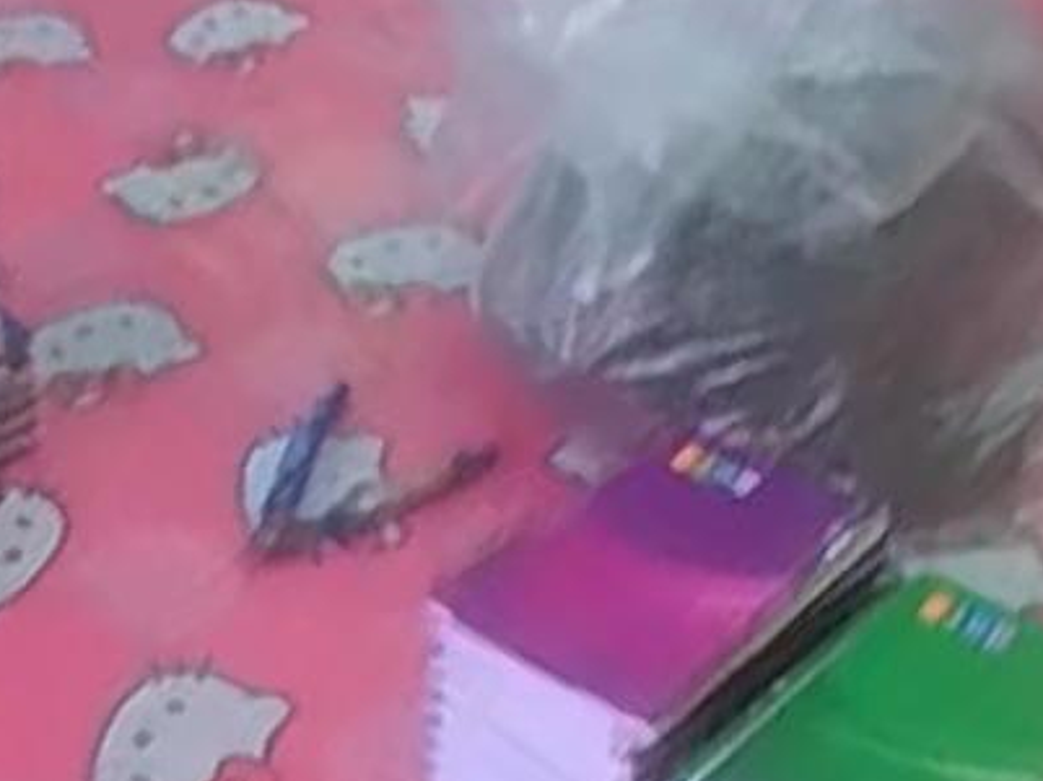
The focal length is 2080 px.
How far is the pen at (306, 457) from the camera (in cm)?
89.4
